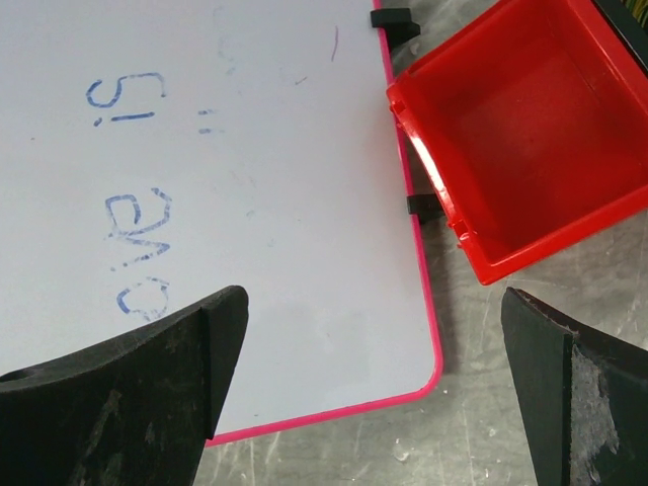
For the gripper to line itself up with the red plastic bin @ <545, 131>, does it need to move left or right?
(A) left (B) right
B
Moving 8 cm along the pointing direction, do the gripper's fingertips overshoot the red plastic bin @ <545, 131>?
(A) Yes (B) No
B
